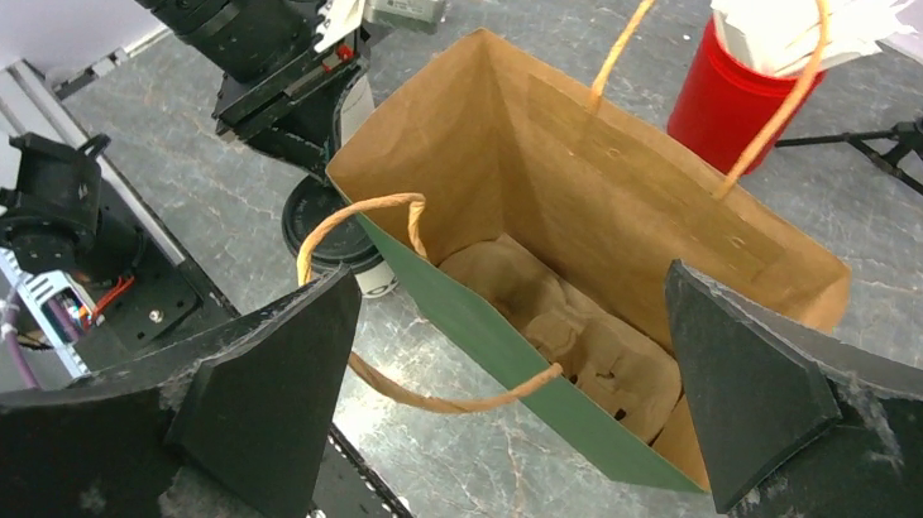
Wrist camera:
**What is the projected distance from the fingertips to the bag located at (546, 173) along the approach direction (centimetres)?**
around 16.3 centimetres

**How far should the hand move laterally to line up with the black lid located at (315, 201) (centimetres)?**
14.8 centimetres to the left

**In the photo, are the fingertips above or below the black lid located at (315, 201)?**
below

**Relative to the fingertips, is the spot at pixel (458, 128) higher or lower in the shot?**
higher

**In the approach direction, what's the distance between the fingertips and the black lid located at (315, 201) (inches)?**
around 7.3 inches

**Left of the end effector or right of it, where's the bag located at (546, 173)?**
right

